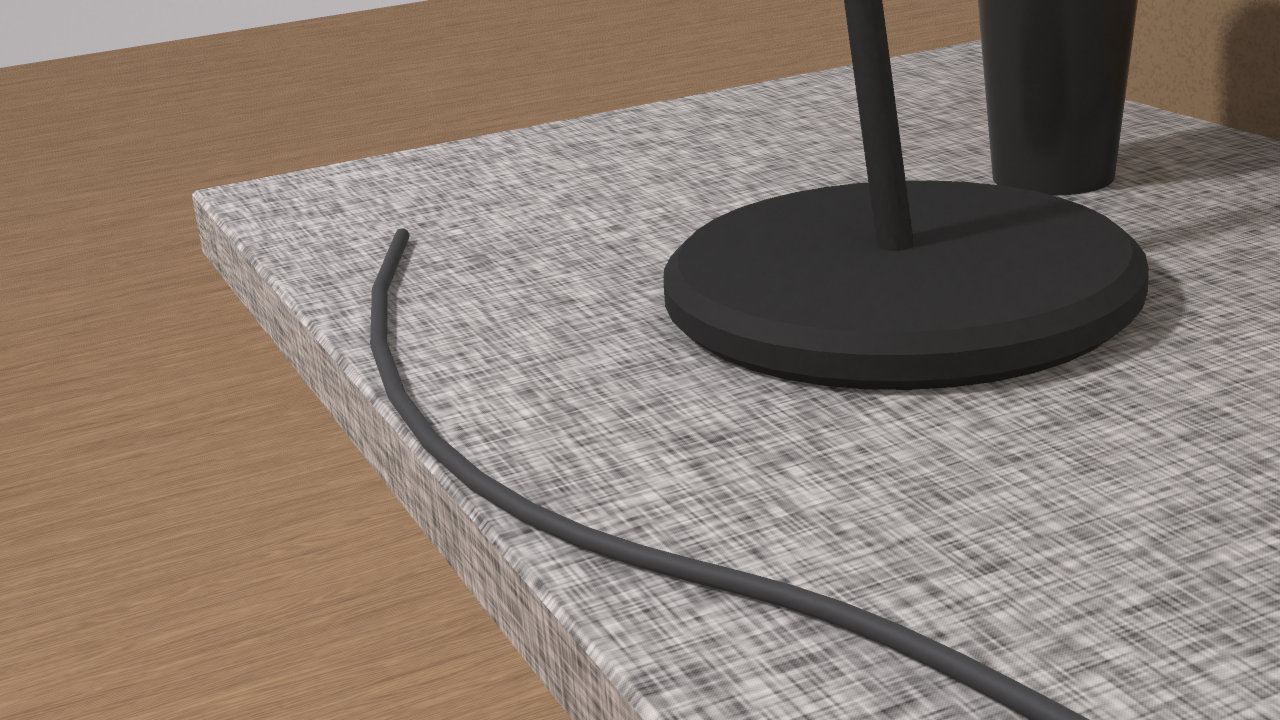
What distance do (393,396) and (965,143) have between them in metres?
0.315

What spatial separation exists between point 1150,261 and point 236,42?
433.6cm

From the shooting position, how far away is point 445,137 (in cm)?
354.5

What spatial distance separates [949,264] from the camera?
1.729 feet

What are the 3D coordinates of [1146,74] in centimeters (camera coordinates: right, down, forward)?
(22.1, -12.5, 74.0)

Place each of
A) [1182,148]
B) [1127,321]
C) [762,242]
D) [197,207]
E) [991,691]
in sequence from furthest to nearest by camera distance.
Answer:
[197,207] → [1182,148] → [762,242] → [1127,321] → [991,691]

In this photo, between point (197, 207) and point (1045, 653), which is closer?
point (1045, 653)

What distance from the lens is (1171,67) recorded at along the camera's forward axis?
0.726 m

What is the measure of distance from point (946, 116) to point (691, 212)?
0.161 metres

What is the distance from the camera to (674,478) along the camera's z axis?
44.6 cm

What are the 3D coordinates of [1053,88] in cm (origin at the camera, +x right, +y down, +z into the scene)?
(15.1, -9.9, 61.9)

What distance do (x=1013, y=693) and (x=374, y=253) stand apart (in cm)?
36.0

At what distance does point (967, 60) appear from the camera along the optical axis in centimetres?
84.4

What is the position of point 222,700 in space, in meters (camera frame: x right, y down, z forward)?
(-0.408, 0.333, 1.655)

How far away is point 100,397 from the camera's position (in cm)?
238.4

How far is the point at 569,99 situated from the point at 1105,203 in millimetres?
3201

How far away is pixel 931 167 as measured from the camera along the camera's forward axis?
0.683 metres

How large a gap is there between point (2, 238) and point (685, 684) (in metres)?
3.015

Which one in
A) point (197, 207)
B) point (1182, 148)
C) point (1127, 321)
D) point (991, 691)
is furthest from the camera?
point (197, 207)

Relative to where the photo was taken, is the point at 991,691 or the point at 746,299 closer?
the point at 991,691

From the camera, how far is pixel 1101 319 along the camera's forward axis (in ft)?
1.615

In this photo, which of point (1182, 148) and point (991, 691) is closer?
point (991, 691)

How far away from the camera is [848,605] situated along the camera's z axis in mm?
371
